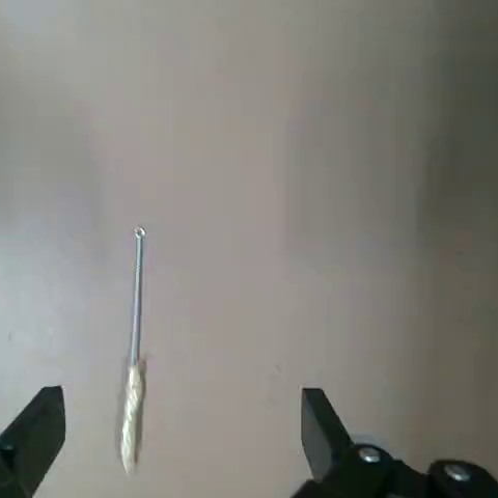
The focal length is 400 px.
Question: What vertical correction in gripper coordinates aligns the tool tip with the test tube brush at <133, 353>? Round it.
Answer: Shift 0.05 m down.

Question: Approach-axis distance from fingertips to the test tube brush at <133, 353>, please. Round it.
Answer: 0.16 m.

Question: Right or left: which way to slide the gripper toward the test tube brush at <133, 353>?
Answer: I'd say left.

